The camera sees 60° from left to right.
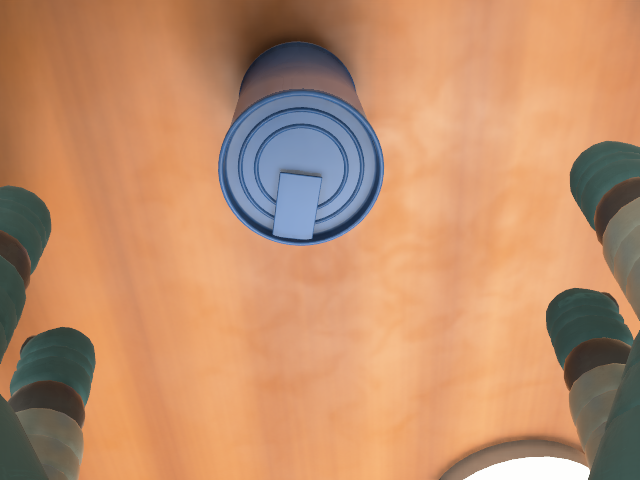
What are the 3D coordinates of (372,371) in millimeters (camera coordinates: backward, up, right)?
(-336, -79, 32)

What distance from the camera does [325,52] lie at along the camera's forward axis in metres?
0.239

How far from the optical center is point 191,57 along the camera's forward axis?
0.243m

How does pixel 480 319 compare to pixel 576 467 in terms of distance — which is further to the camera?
pixel 576 467

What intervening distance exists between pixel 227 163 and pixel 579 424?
12.4cm

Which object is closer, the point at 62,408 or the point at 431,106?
the point at 62,408

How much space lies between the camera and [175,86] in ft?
0.815

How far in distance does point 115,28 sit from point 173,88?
0.108 ft

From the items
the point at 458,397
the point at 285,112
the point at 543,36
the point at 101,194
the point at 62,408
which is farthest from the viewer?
the point at 458,397

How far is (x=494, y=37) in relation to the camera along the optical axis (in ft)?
0.803

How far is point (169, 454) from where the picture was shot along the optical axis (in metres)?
0.362

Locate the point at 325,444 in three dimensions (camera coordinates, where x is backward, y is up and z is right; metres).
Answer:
(-0.365, -0.134, 0.004)

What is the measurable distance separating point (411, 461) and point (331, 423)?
0.220ft

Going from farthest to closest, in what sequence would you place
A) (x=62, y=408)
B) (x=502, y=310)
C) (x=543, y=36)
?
1. (x=502, y=310)
2. (x=543, y=36)
3. (x=62, y=408)

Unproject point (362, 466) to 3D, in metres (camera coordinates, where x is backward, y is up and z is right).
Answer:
(-0.377, -0.153, 0.029)

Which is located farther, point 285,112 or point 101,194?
point 101,194

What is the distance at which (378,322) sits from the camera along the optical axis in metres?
0.318

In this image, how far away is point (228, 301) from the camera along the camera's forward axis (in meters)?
0.306

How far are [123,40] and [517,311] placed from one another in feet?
0.813

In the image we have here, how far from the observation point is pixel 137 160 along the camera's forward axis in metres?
0.264

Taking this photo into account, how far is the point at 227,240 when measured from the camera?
0.287 m

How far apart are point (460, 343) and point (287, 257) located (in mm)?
118

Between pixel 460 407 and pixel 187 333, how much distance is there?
6.98 inches
